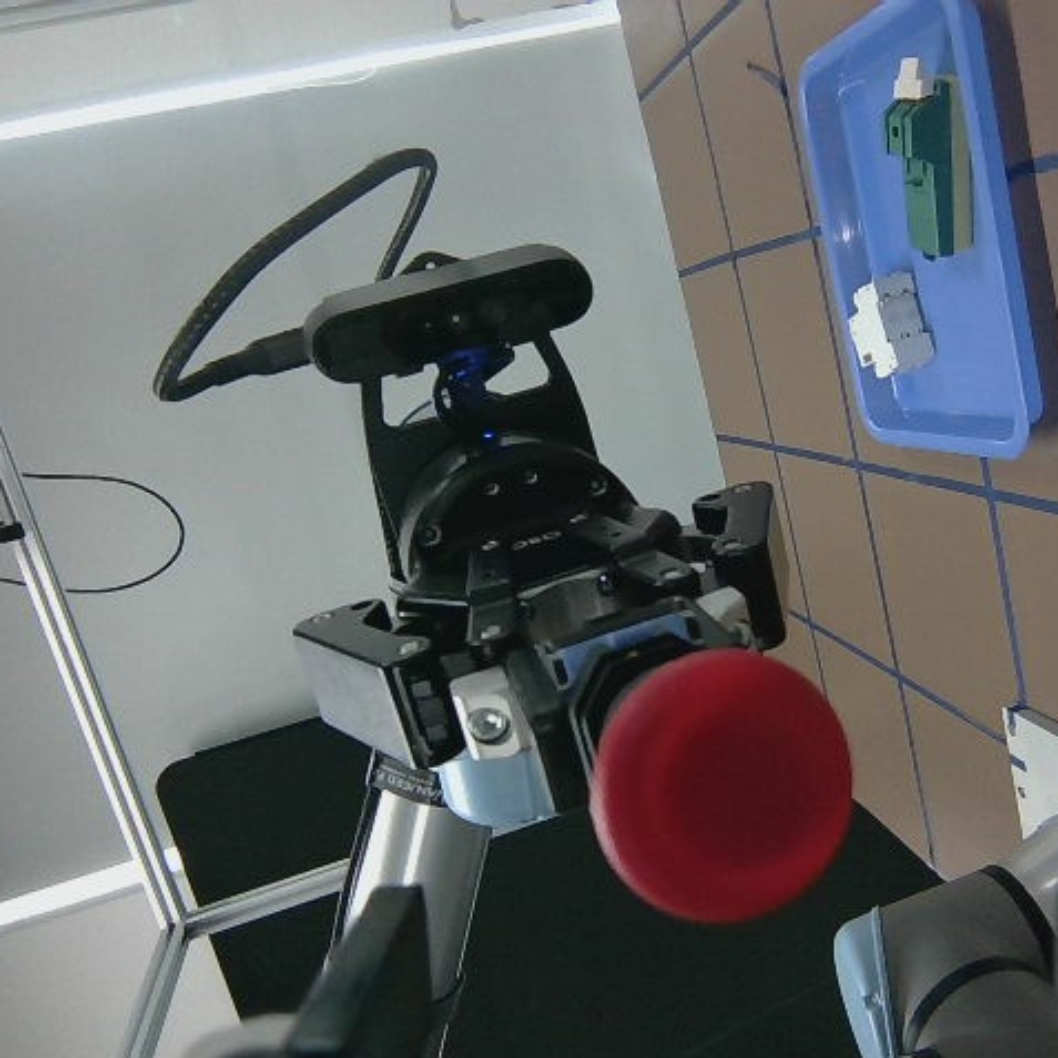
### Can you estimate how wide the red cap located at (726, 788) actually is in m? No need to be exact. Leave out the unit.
0.04

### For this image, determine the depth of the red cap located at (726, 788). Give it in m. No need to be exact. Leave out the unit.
0.14

